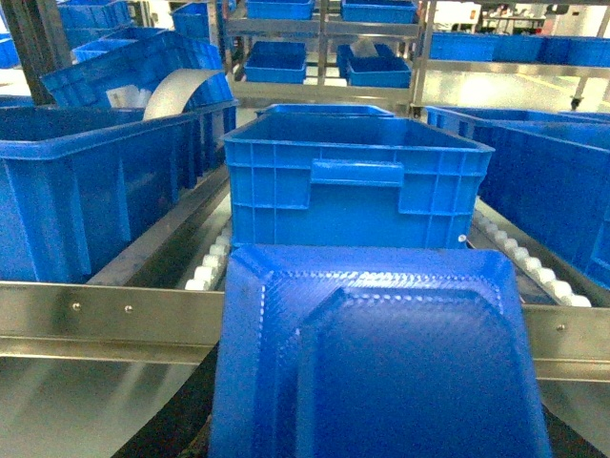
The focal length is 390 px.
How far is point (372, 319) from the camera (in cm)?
6.8
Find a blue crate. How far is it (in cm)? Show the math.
Position in the image: (316, 178)
Edge pixels: (230, 179), (479, 181)
Apparent size = sqrt((479 - 230)**2 + (181 - 179)**2) = 249 px
True size ~ 29.1 cm
Depth = focal length * true size / apparent size = 390 * 29.1 / 249 = 45.6 cm
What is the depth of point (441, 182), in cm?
44.7
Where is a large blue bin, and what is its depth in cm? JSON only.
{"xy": [91, 176], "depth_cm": 43.6}
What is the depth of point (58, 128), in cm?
79.1
